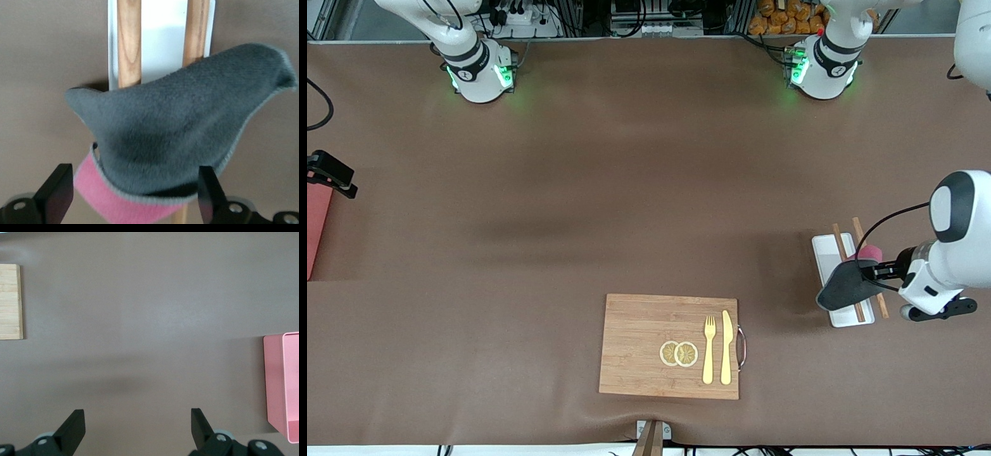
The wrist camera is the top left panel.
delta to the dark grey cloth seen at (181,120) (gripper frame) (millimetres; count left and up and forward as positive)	[-29, +35, +19]
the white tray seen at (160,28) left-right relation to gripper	right
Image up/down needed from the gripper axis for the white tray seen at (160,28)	up
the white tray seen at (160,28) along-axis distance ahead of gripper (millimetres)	129
